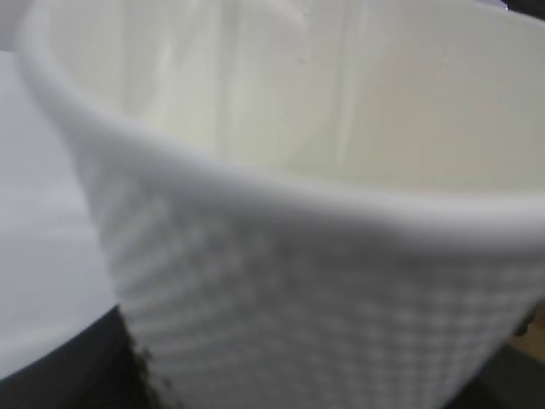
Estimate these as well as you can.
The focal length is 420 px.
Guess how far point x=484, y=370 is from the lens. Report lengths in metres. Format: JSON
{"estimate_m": 0.070}

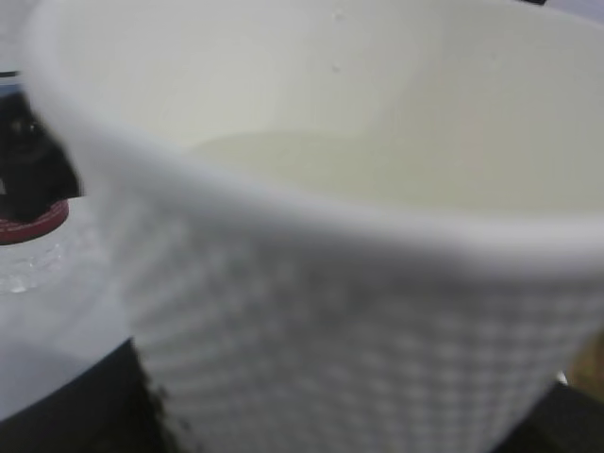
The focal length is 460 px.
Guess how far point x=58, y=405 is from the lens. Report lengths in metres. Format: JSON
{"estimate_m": 0.073}

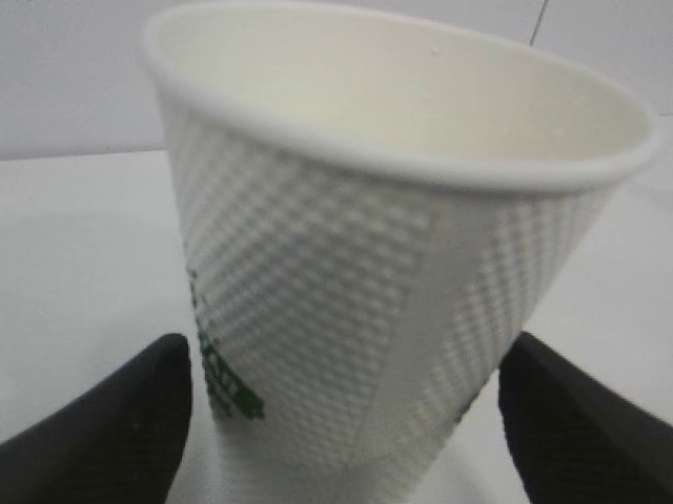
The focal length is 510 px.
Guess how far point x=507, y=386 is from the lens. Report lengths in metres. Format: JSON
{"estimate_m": 0.114}

